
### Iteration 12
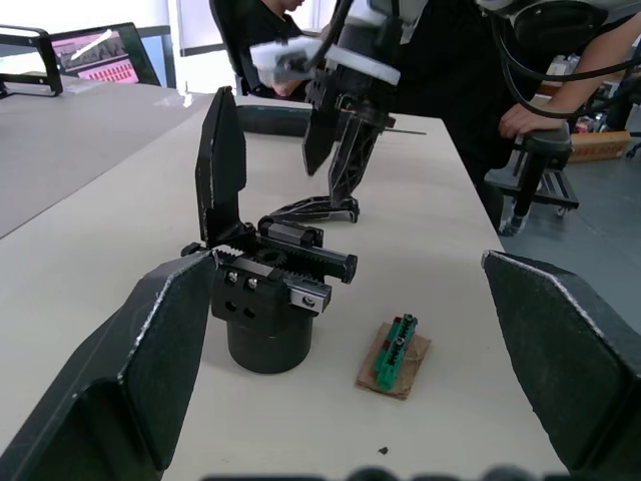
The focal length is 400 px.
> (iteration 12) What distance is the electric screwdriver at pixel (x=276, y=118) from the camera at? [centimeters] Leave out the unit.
54.6
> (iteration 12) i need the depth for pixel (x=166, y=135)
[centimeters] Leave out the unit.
51.9

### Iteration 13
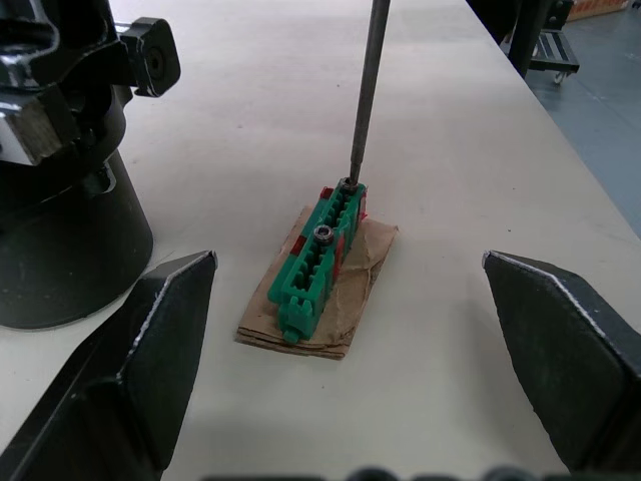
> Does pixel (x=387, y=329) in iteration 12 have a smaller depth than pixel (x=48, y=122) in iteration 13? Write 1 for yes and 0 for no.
0
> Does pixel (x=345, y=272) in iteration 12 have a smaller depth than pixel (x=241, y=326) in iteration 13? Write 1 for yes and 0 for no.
0
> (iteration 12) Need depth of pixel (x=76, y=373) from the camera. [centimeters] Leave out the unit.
5.8
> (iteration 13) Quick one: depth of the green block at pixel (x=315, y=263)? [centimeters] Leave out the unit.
9.9
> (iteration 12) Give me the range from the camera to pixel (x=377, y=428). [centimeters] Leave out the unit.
18.9
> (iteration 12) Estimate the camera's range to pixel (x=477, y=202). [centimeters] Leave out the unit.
42.0
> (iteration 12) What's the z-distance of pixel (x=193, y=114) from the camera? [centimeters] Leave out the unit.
60.8
